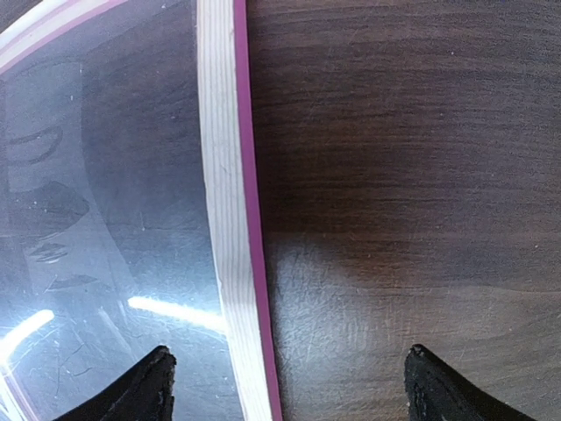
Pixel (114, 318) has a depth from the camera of 0.152m.
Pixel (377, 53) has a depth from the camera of 0.107m.
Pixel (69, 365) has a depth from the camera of 0.174m.
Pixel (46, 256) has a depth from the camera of 0.156m.
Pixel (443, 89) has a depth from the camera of 0.105m.
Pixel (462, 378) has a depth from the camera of 0.064m.
